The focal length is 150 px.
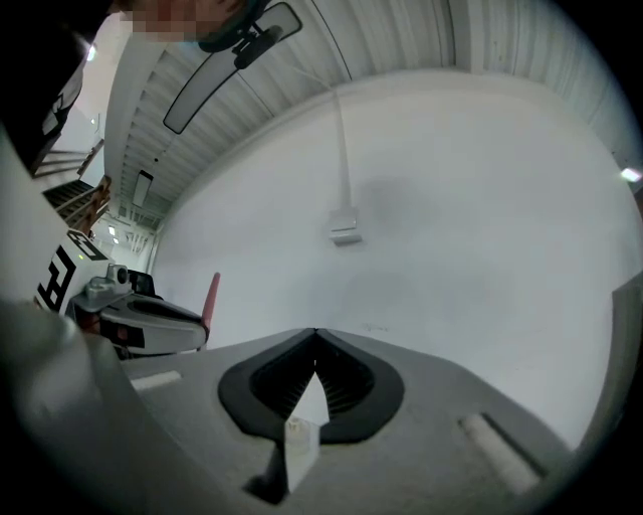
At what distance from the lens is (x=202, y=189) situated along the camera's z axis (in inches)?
48.61

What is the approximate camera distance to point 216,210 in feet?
2.87

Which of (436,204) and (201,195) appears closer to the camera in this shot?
(436,204)

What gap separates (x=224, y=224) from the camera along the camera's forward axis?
759mm

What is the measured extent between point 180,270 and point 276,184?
1.07 metres

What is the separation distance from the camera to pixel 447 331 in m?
0.24

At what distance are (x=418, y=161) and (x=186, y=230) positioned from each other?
5.545 feet

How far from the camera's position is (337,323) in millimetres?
357

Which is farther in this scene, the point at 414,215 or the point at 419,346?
the point at 414,215

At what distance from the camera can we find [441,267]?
28.3 centimetres

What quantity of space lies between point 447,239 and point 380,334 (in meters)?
0.27

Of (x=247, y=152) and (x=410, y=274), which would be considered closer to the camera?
(x=410, y=274)

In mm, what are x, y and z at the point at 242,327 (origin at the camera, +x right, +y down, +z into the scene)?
(-275, 270, 499)

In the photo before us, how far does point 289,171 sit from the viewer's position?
616 millimetres

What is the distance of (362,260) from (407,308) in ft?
0.51

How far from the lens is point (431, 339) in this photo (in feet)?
0.83

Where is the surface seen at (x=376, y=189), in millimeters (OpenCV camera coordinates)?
(173, -190, 406)

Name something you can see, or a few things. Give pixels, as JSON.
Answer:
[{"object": "stick", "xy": [211, 301]}]
